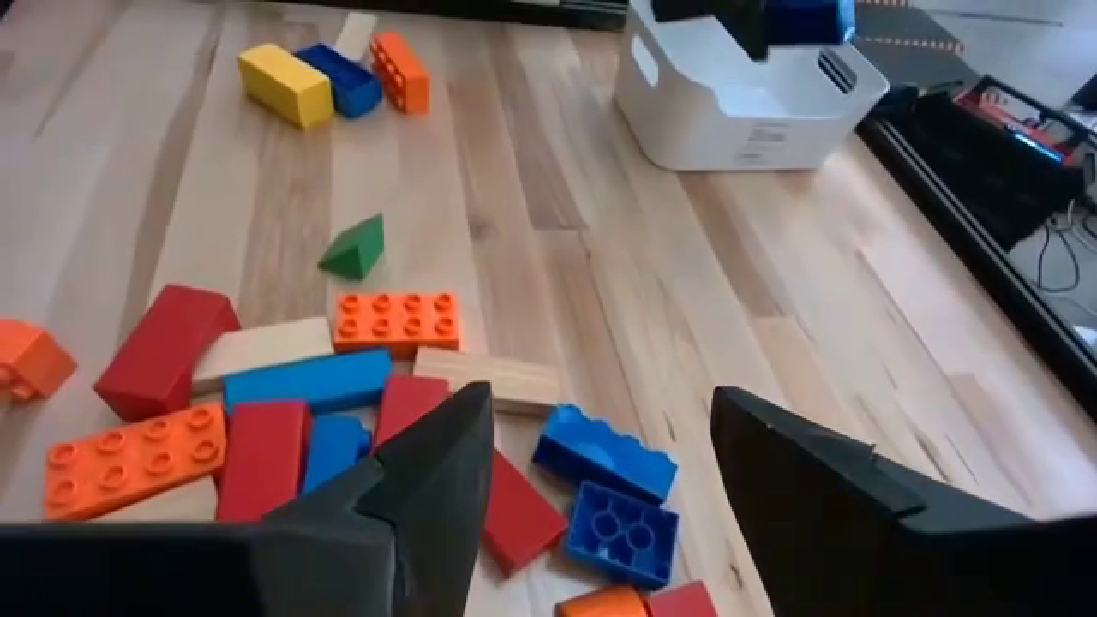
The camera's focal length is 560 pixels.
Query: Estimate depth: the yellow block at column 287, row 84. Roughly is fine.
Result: 38 cm
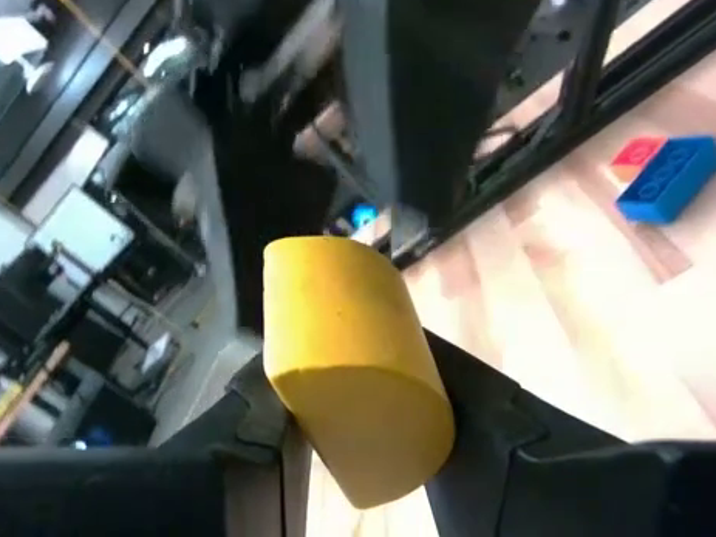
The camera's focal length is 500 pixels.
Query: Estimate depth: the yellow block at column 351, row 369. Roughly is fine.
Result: 7 cm
